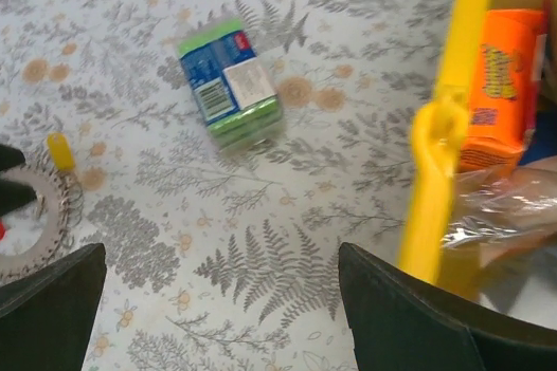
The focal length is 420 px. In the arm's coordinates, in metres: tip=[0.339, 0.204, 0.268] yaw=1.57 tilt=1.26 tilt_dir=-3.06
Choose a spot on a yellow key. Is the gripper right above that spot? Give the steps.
Yellow key: pixel (59, 151)
Going straight down, the gripper lands at: (290, 320)
Offset right in the picture ≈ -0.253 m
Offset up in the picture ≈ 0.190 m
Picture right, in the arm's axes = (cos(yaw), sin(yaw)) = (cos(1.57), sin(1.57)) = (0.001, 1.000)
Picture up, in the arm's axes = (-sin(yaw), cos(yaw)) = (-1.000, 0.001)
Move = offset right × picture right + offset up × picture up = -0.253 × (0.001, 1.000) + 0.190 × (-1.000, 0.001) = (-0.190, -0.253) m
New position = tip + move = (0.339, 0.204) + (-0.190, -0.253) = (0.149, -0.049) m
Length of the move = √((-0.190)² + (-0.253)²) = 0.316 m
Lined up (within 0.02 m)? 0.316 ≥ 0.02, so no
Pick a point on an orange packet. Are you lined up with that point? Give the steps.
Orange packet: pixel (502, 99)
Going straight down, the gripper lands at: (290, 320)
Offset right in the picture ≈ 0.151 m
Offset up in the picture ≈ 0.115 m
Picture right, in the arm's axes = (cos(yaw), sin(yaw)) = (cos(1.57), sin(1.57)) = (0.001, 1.000)
Picture up, in the arm's axes = (-sin(yaw), cos(yaw)) = (-1.000, 0.001)
Move = offset right × picture right + offset up × picture up = 0.151 × (0.001, 1.000) + 0.115 × (-1.000, 0.001) = (-0.115, 0.151) m
New position = tip + move = (0.339, 0.204) + (-0.115, 0.151) = (0.224, 0.355) m
Length of the move = √((-0.115)² + 0.151²) = 0.190 m
Lined up (within 0.02 m)? 0.190 ≥ 0.02, so no
